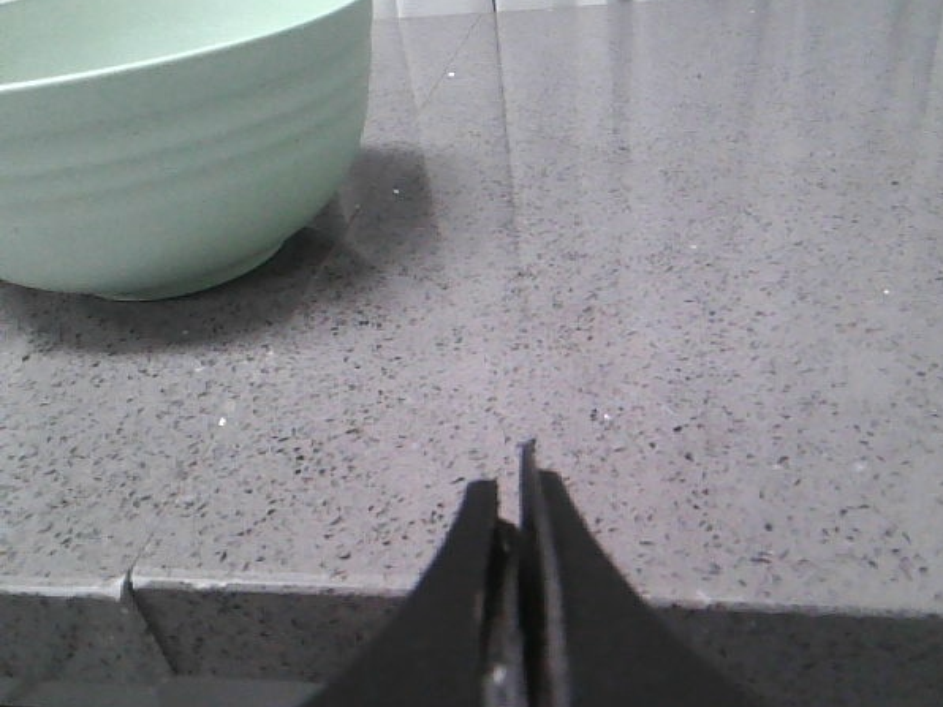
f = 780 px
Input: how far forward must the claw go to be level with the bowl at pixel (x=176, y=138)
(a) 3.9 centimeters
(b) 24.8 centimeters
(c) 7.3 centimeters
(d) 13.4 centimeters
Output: (d) 13.4 centimeters
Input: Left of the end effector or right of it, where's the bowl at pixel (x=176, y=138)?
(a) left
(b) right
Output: (a) left
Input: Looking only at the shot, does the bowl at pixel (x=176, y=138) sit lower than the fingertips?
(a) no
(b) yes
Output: (a) no
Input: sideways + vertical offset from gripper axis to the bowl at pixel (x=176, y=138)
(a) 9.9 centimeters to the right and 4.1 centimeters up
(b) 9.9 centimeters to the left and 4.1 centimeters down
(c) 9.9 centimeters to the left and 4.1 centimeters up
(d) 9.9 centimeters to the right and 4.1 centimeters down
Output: (c) 9.9 centimeters to the left and 4.1 centimeters up
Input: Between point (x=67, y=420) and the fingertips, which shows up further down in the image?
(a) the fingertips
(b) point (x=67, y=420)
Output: (a) the fingertips
